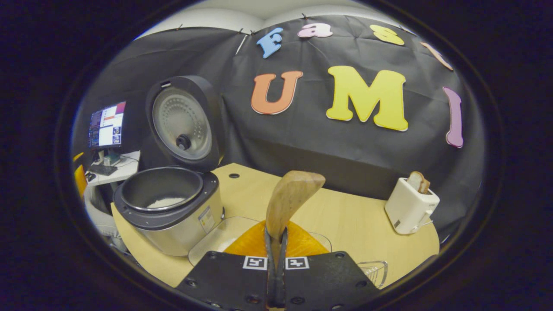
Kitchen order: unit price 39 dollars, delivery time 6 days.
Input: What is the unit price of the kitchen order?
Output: The unit price is 39 dollars.
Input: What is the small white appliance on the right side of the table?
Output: A toaster
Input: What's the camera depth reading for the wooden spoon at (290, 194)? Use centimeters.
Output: 10.1
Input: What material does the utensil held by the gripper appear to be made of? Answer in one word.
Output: Wood
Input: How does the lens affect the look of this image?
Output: It gives a round, fisheye view with curved distortion and black edges.
